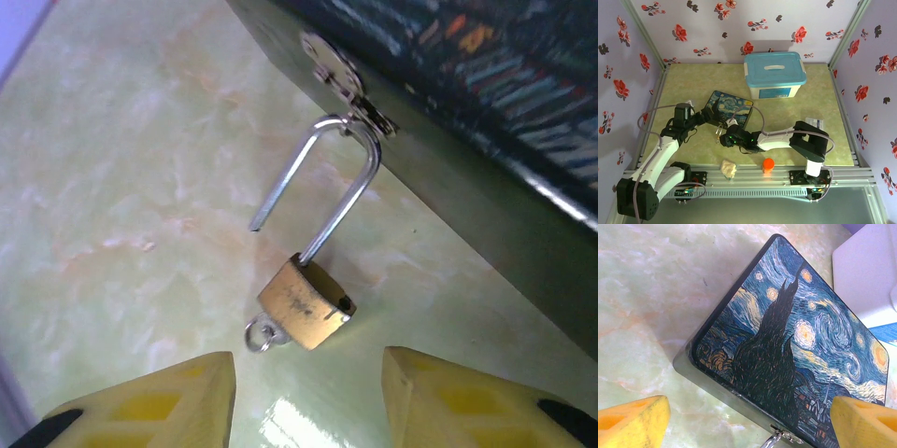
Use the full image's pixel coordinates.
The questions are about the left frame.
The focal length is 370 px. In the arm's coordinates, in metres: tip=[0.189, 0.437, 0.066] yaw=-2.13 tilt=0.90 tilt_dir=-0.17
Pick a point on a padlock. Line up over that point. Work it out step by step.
Padlock: pixel (303, 302)
Where the gripper would land: (366, 366)
Error right in the image ≈ -0.014 m
Error up in the image ≈ 0.022 m
Image right, in the arm's axes = (cos(yaw), sin(yaw)) = (cos(-2.13), sin(-2.13)) = (-0.531, -0.848)
Image up, in the arm's axes = (-sin(yaw), cos(yaw)) = (0.848, -0.531)
Move = error right * image right + error up * image up = -0.014 * (-0.531, -0.848) + 0.022 * (0.848, -0.531) = (0.026, 0.000) m
Goal = tip + move = (0.189, 0.437) + (0.026, 0.000) = (0.215, 0.437) m
Length of the move = sqrt(0.026^2 + 0.000^2) = 0.026 m
Lined up before the move (within 0.02 m)? 0.026 >= 0.02, so no
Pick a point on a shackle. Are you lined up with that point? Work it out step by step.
Shackle: pixel (351, 192)
Where the gripper would land: (366, 366)
Error right in the image ≈ 0.012 m (measured parallel to the ground, though from here the point appears left of the landing spot)
Error up in the image ≈ 0.051 m
Image right, in the arm's axes = (cos(yaw), sin(yaw)) = (cos(-2.13), sin(-2.13)) = (-0.531, -0.848)
Image up, in the arm's axes = (-sin(yaw), cos(yaw)) = (0.848, -0.531)
Move = error right * image right + error up * image up = 0.012 * (-0.531, -0.848) + 0.051 * (0.848, -0.531) = (0.037, -0.037) m
Goal = tip + move = (0.189, 0.437) + (0.037, -0.037) = (0.226, 0.400) m
Length of the move = sqrt(0.037^2 + (-0.037)^2) = 0.052 m
Lined up (within 0.02 m)? 0.052 >= 0.02, so no
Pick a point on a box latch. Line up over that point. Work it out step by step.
Box latch: pixel (347, 88)
Where the gripper would land: (366, 366)
Error right in the image ≈ 0.024 m (measured parallel to the ground, though from here the point appears left of the landing spot)
Error up in the image ≈ 0.061 m
Image right, in the arm's axes = (cos(yaw), sin(yaw)) = (cos(-2.13), sin(-2.13)) = (-0.531, -0.848)
Image up, in the arm's axes = (-sin(yaw), cos(yaw)) = (0.848, -0.531)
Move = error right * image right + error up * image up = 0.024 * (-0.531, -0.848) + 0.061 * (0.848, -0.531) = (0.039, -0.053) m
Goal = tip + move = (0.189, 0.437) + (0.039, -0.053) = (0.228, 0.384) m
Length of the move = sqrt(0.039^2 + (-0.053)^2) = 0.066 m
Lined up before the move (within 0.02 m)? 0.066 >= 0.02, so no
